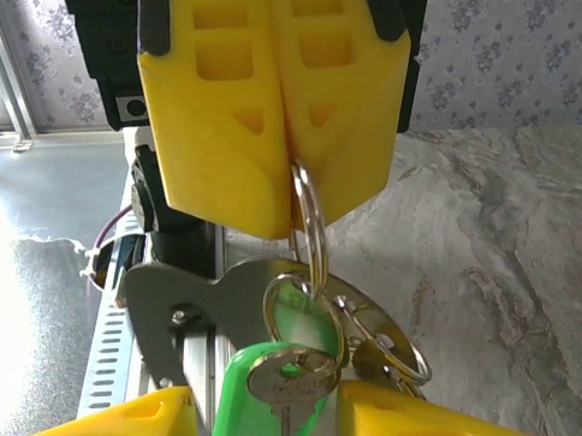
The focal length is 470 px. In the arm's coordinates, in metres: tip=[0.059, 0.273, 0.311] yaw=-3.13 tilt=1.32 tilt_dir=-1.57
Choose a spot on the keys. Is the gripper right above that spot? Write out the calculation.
Keys: at (290, 377)
Going straight down, the gripper lands at: (266, 406)
Gap right in the picture: about 0.005 m
Gap up in the picture: about 0.002 m
Picture right, in the arm's axes = (cos(yaw), sin(yaw)) = (cos(-3.13), sin(-3.13)) = (-1.000, -0.012)
Picture up, in the arm's axes = (-sin(yaw), cos(yaw)) = (0.012, -1.000)
Move = gap right * picture right + gap up * picture up = 0.005 * (-1.000, -0.012) + 0.002 * (0.012, -1.000) = (-0.005, -0.002) m
Goal = tip + move = (0.059, 0.273) + (-0.005, -0.002) = (0.054, 0.271) m
Distance to move = sqrt((-0.005)^2 + (-0.002)^2) = 0.005 m
Lined up (within 0.02 m)? 0.005 < 0.02, so yes
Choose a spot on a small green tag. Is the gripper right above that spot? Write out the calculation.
Small green tag: at (249, 420)
Going straight down, the gripper lands at: (266, 406)
Gap right in the picture: about -0.003 m
Gap up in the picture: about 0.000 m
Picture right, in the arm's axes = (cos(yaw), sin(yaw)) = (cos(-3.13), sin(-3.13)) = (-1.000, -0.012)
Picture up, in the arm's axes = (-sin(yaw), cos(yaw)) = (0.012, -1.000)
Move = gap right * picture right + gap up * picture up = -0.003 * (-1.000, -0.012) + 0.000 * (0.012, -1.000) = (0.003, 0.000) m
Goal = tip + move = (0.059, 0.273) + (0.003, 0.000) = (0.062, 0.273) m
Distance to move = sqrt(0.003^2 + 0.000^2) = 0.003 m
Lined up (within 0.02 m)? 0.003 < 0.02, so yes
